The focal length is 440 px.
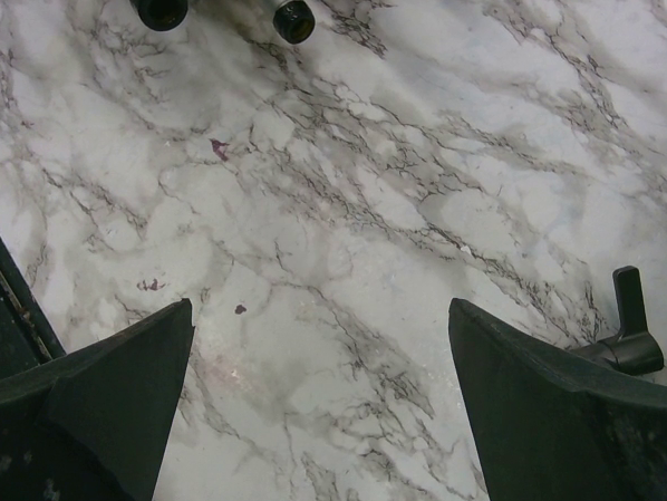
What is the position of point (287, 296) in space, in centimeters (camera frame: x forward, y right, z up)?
(35.6, -3.8, -3.7)

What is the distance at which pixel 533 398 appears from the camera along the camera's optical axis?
0.08 m

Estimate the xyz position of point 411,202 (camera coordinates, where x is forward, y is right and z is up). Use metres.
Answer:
(0.362, 0.064, 0.040)

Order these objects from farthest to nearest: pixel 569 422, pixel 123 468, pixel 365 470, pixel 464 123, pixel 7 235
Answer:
pixel 7 235
pixel 464 123
pixel 365 470
pixel 123 468
pixel 569 422

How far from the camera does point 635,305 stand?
28.9 centimetres

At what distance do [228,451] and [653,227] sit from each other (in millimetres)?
371

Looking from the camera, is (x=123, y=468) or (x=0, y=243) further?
(x=0, y=243)

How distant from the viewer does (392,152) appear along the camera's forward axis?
37.5cm

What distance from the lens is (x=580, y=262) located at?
33.4 centimetres

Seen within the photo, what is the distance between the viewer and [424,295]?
1.123 feet

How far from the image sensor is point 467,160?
14.36 inches

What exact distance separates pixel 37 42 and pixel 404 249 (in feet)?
1.43

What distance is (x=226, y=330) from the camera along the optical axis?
0.35 metres

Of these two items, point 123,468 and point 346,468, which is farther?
point 346,468

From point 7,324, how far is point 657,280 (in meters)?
0.54

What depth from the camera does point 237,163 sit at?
39.0 centimetres

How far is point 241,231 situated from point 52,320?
0.18 metres

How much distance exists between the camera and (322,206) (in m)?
0.37

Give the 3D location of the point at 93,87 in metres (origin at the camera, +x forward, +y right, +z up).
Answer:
(0.429, -0.237, 0.161)

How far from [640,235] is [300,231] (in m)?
0.27

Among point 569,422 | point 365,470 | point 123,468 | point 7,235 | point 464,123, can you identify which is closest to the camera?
point 569,422

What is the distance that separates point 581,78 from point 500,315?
0.22 meters

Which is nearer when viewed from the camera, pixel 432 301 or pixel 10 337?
pixel 432 301
